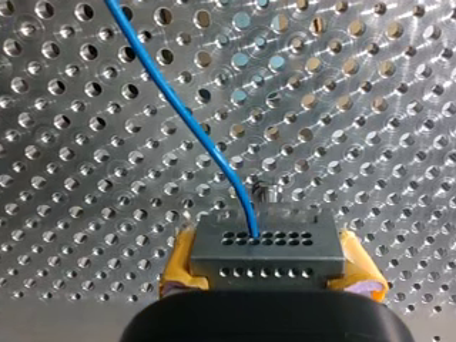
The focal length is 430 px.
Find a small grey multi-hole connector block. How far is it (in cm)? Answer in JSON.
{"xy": [291, 260], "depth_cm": 11.2}
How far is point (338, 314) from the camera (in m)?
0.08
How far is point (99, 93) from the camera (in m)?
0.25
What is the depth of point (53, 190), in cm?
27.3
